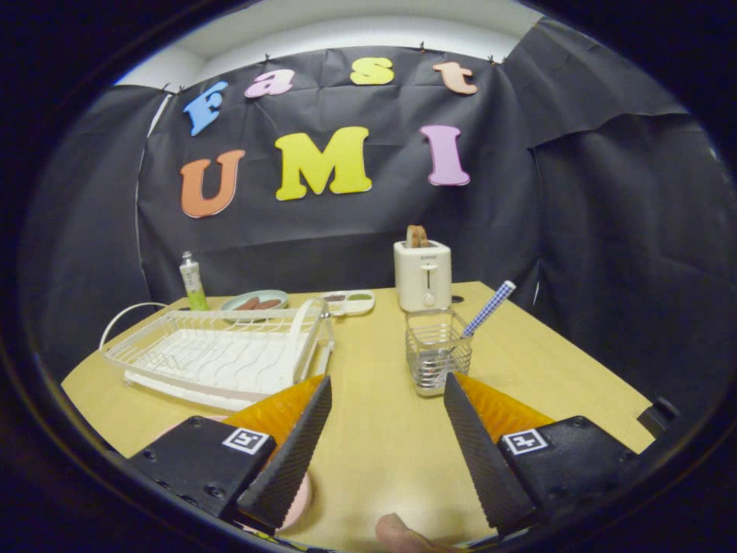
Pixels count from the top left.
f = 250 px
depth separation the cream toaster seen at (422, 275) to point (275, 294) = 24 cm
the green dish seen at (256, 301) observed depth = 71 cm
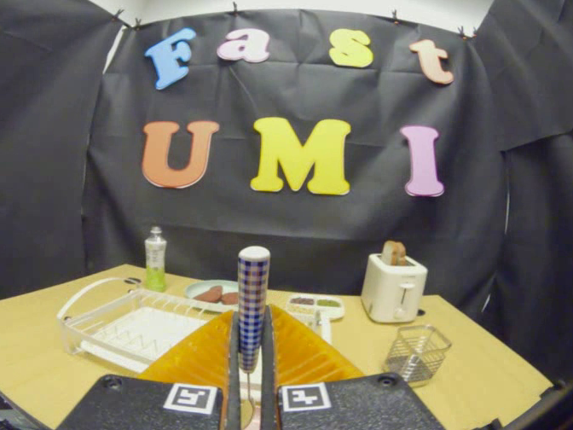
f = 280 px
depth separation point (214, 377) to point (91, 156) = 84 cm
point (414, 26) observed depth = 95 cm
